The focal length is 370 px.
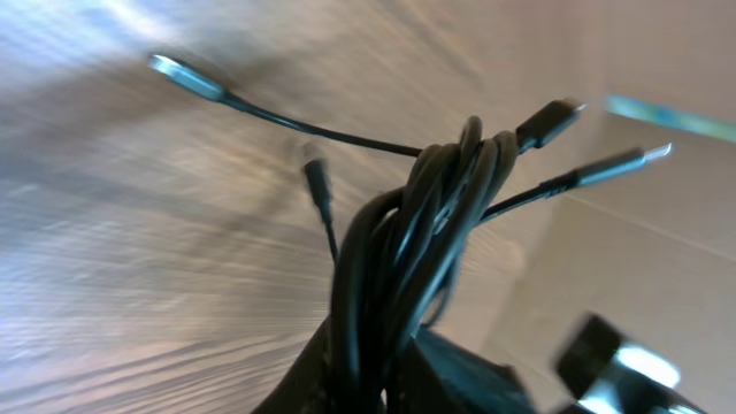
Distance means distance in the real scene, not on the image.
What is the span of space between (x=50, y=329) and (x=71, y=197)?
0.067 m

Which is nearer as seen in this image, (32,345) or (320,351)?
(320,351)

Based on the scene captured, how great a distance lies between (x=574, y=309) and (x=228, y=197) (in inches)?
32.99

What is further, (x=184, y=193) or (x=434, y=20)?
(x=434, y=20)

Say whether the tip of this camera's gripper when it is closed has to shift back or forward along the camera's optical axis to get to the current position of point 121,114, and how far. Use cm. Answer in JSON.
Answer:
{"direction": "forward", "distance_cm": 6.3}

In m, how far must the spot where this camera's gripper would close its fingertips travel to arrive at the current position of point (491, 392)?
0.108

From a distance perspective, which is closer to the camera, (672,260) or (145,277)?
(145,277)

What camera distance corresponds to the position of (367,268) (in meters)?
0.085

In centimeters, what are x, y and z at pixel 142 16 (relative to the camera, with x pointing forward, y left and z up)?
(14.9, 9.2, 7.7)

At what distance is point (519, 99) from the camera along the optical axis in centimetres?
45.8

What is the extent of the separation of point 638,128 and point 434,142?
713 millimetres

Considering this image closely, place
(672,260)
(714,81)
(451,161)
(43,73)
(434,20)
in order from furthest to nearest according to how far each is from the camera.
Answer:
1. (672,260)
2. (714,81)
3. (434,20)
4. (43,73)
5. (451,161)

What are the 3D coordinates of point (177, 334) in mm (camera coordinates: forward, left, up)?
(227, 117, -77)

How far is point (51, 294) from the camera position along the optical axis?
0.547ft

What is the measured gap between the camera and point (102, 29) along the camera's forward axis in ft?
0.467

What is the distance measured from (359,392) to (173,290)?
0.584ft

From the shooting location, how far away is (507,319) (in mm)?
888

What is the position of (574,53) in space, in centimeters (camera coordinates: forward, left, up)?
(53.7, -29.8, 22.4)

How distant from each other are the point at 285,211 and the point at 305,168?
3.1cm

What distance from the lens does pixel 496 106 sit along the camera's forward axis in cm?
41.7

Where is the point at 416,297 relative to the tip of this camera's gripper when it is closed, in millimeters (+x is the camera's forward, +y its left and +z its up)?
(-14, -11, 14)

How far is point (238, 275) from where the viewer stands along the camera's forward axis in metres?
0.244

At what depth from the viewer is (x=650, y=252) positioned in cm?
76.3

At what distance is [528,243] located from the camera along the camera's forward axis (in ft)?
2.601

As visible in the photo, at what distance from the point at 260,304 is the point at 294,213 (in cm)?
7.2

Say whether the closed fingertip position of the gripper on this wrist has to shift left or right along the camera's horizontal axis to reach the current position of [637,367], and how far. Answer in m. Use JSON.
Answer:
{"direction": "right", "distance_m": 0.124}

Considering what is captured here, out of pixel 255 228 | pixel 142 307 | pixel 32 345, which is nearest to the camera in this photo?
pixel 32 345
